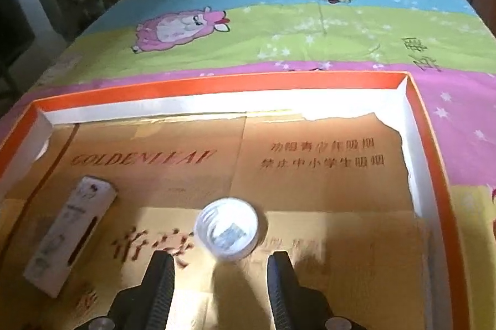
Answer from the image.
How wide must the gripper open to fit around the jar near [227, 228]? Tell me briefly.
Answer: Roughly 1.3 inches.
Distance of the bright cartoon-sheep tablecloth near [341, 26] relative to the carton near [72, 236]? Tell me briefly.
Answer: approx 11.8 inches
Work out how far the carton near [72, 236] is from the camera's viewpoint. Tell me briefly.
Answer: Looks like 7.1 inches.
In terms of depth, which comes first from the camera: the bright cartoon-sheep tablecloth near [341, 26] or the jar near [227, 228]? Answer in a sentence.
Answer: The jar is in front.
